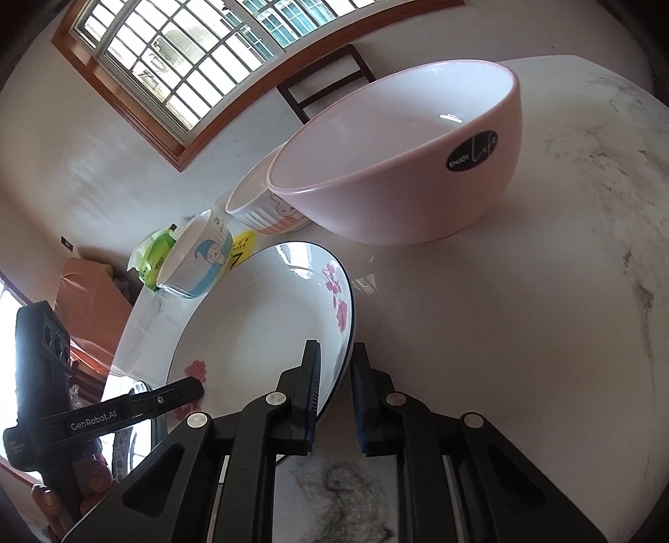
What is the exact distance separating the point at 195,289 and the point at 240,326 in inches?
3.96

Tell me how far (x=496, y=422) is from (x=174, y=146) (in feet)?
4.985

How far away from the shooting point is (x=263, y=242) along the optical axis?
11.07 inches

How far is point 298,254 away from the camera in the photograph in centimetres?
18.0

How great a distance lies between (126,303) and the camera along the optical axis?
175.0cm

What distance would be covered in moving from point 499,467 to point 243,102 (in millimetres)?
1216

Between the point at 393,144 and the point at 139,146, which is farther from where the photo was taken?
the point at 139,146

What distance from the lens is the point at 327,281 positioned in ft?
0.514

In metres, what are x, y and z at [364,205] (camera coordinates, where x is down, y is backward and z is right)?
(-0.028, -0.090, 0.011)

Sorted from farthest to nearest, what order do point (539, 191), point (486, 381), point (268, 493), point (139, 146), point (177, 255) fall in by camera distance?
point (139, 146), point (177, 255), point (539, 191), point (486, 381), point (268, 493)

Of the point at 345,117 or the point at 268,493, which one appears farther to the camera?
the point at 345,117

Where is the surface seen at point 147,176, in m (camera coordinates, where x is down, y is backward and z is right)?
(-0.616, -1.103, -1.072)

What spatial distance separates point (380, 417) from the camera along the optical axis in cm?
7.3

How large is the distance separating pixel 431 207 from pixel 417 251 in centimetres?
6.8

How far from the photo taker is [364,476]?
0.315 ft

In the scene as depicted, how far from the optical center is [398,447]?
64mm

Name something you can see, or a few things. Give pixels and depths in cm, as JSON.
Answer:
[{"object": "green tissue pack", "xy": [155, 259], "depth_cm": 47.5}, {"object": "rose-print plate", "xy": [251, 334], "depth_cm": 19.0}, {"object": "big pink bowl", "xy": [402, 167], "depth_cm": 7.0}, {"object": "cartoon kid", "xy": [201, 259], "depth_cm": 24.1}, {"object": "white marble table", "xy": [544, 334], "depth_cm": 8.5}]

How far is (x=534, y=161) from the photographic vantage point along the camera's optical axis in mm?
130
